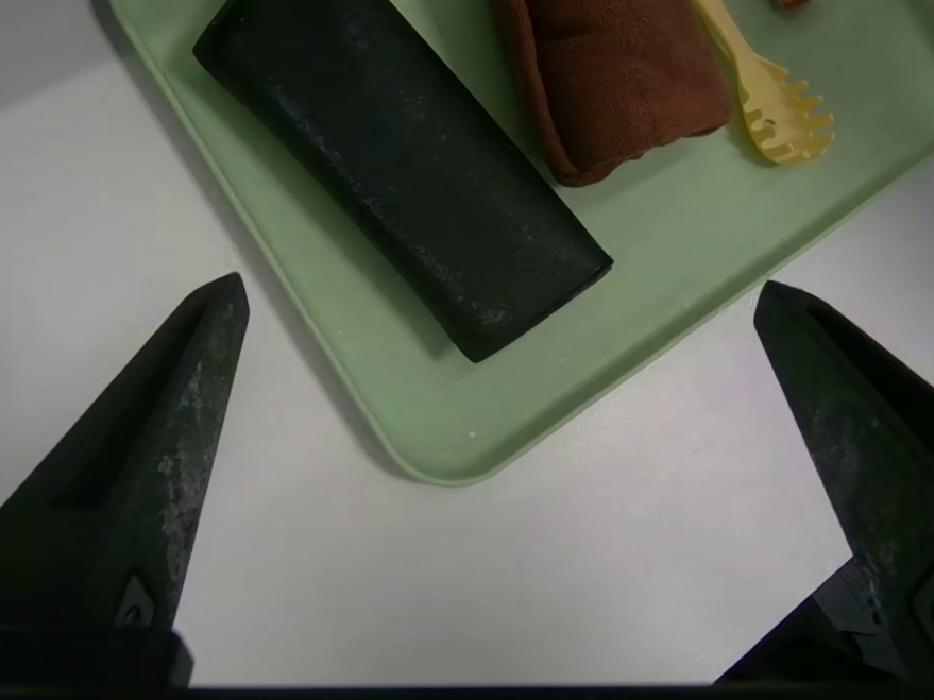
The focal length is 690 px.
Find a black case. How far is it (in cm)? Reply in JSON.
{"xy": [312, 50], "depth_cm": 25.7}
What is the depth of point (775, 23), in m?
0.35
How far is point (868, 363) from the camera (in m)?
0.10
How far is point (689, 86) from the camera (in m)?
0.28
